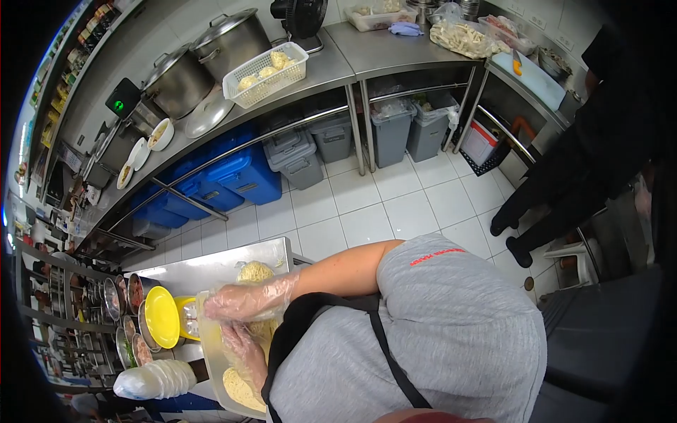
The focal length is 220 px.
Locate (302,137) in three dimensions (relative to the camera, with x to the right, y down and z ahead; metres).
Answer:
(-0.199, -0.432, 1.149)

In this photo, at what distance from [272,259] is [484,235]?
1.33 metres

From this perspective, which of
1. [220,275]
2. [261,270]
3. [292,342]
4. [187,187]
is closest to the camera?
[292,342]

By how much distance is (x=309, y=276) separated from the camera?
294 millimetres

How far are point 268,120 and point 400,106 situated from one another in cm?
80.2

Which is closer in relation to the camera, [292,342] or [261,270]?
[292,342]

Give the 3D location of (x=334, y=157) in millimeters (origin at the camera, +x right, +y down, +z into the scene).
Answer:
(-24, -407, 1501)

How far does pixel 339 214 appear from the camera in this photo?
4.760 feet

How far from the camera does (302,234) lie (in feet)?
4.77

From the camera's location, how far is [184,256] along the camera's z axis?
159.9cm

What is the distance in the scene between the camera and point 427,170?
1.42 m

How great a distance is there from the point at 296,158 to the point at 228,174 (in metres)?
0.39

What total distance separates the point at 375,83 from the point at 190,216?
5.894ft

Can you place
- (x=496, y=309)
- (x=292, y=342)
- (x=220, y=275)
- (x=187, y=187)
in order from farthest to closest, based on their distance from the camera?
(x=187, y=187), (x=220, y=275), (x=292, y=342), (x=496, y=309)

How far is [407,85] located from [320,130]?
22.59 inches

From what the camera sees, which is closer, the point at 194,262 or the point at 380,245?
the point at 380,245

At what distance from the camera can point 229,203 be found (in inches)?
59.96

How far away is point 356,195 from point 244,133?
2.714ft

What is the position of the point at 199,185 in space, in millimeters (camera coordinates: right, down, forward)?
(-891, -185, 1185)

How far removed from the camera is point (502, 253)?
1.12 metres

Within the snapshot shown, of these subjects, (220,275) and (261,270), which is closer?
(261,270)

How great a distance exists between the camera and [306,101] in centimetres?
119.0

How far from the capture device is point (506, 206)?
106.5 cm
